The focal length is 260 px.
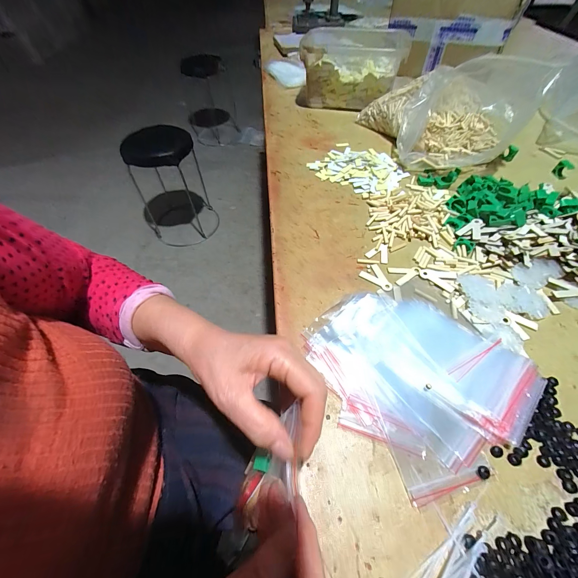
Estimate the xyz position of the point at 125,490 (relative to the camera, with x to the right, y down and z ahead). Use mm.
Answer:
(-146, 181, 237)

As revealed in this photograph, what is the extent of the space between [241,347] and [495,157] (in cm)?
59.2

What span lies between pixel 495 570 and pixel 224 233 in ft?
4.49

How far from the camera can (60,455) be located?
18.1 cm

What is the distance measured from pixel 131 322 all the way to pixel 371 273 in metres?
0.29

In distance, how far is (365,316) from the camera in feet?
1.03

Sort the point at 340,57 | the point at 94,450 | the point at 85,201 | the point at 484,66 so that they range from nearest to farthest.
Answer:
the point at 94,450 → the point at 484,66 → the point at 340,57 → the point at 85,201

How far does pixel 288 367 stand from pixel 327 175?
1.328ft

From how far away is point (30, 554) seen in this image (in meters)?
0.16

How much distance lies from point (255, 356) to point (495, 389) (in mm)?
237

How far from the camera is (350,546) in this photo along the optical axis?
0.674ft

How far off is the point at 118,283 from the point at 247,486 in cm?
24.1

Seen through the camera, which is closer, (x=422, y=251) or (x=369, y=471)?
(x=369, y=471)

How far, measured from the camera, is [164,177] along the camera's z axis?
1.46 meters

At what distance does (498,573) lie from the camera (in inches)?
7.59

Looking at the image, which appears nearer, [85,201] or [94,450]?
[94,450]

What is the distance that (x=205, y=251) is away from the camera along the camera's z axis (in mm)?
1310

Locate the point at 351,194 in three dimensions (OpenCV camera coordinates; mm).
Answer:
(111, -167, 469)

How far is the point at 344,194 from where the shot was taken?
468 millimetres

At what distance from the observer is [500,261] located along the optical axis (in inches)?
14.34

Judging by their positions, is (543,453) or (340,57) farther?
(340,57)

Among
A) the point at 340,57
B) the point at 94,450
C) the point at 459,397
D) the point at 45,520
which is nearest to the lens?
the point at 45,520

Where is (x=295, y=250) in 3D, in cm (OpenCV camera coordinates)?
(1.0, -5.6, 38.6)
